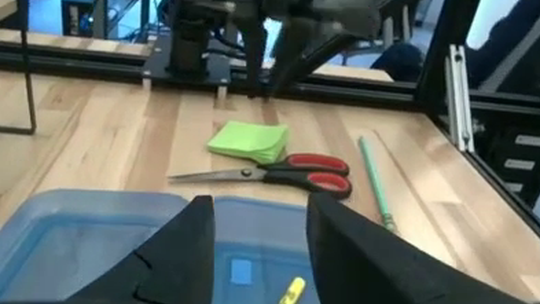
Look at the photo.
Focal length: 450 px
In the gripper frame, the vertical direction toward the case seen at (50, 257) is down.
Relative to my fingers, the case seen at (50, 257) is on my left.
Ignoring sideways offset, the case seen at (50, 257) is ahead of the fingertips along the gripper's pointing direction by 18cm.
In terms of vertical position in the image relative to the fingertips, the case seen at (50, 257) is further down.
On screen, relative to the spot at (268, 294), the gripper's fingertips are higher.
